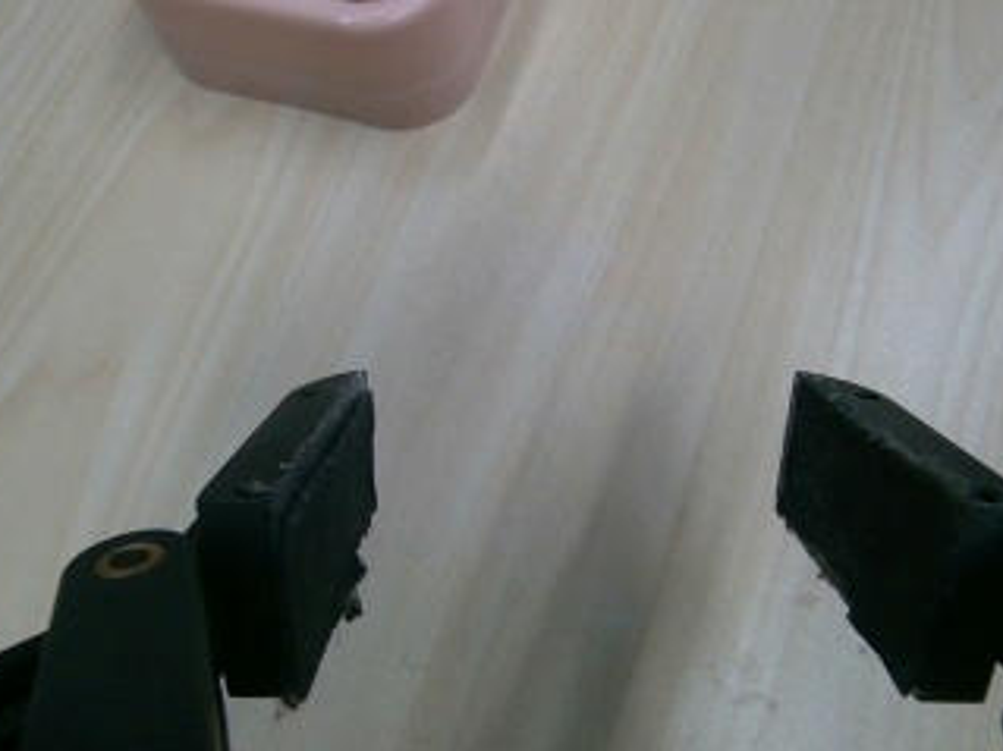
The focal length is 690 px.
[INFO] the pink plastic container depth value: 150 millimeters
